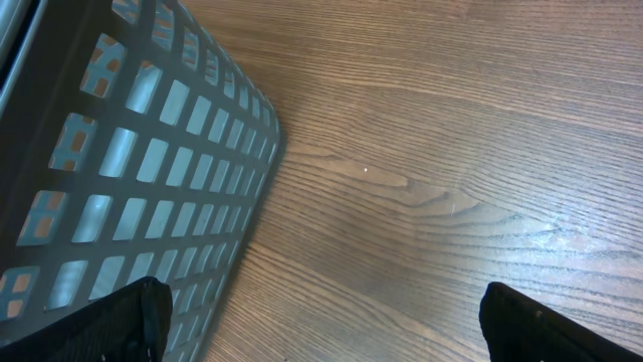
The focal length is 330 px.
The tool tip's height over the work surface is 24 cm.
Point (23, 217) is 24 cm above the work surface.
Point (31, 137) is 25 cm above the work surface.
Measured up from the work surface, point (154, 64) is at 21 cm.
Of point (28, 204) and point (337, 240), point (28, 204) is higher.
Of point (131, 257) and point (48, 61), point (48, 61) is higher.
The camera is 33 cm above the work surface.
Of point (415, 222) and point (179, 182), point (415, 222) is lower.
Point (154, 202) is 17 cm above the work surface.
